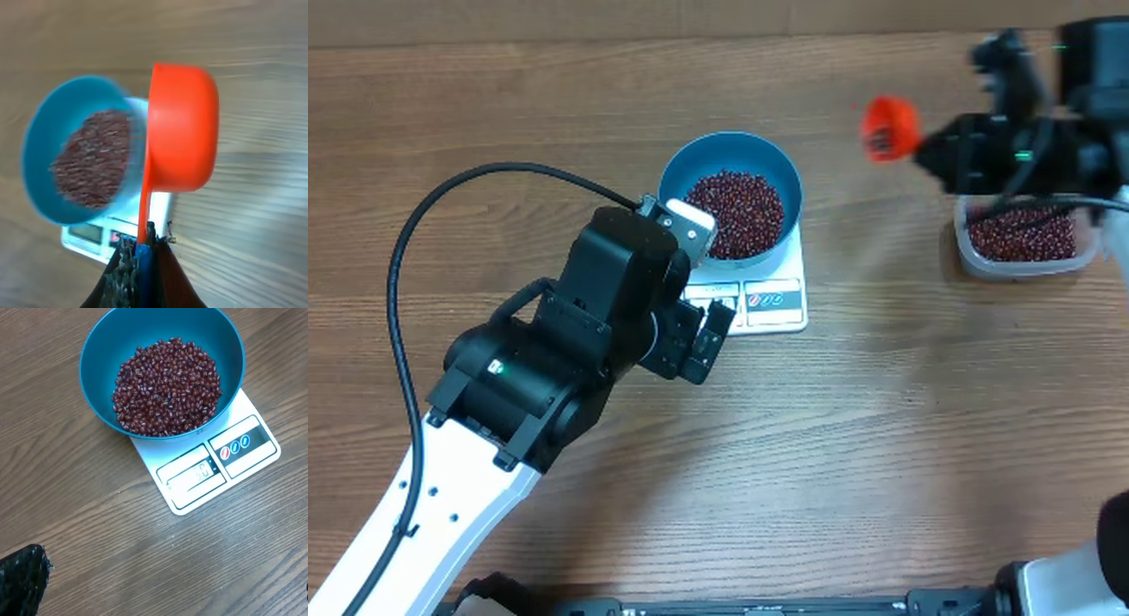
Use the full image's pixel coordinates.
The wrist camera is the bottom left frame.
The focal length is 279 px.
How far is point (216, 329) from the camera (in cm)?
30.6
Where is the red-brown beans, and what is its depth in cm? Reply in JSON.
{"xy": [164, 385], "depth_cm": 32.5}
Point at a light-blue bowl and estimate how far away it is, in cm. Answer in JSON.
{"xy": [98, 359], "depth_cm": 30.7}
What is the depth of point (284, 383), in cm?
37.5
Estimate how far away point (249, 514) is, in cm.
33.6
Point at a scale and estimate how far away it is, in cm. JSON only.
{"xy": [203, 471], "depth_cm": 33.4}
